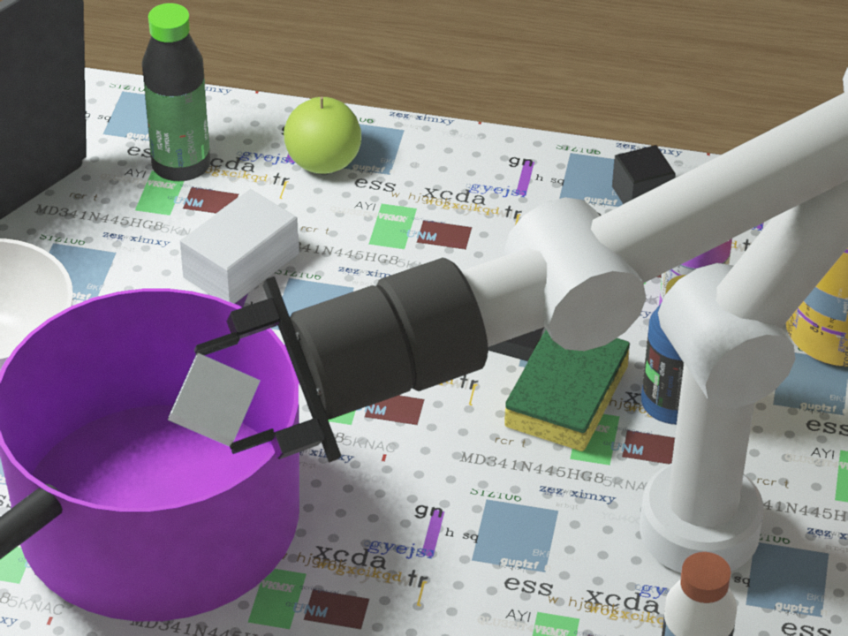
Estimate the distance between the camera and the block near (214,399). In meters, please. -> Approx. 1.36 meters.
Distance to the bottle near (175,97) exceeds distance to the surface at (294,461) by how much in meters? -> Approx. 0.24 meters.
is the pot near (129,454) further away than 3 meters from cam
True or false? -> False.
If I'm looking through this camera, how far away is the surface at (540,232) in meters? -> Approx. 1.41 meters.
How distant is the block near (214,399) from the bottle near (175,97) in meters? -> Approx. 0.52 meters.
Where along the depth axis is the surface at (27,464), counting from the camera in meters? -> Approx. 1.66 meters.
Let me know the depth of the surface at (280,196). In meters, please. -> Approx. 1.88 meters.
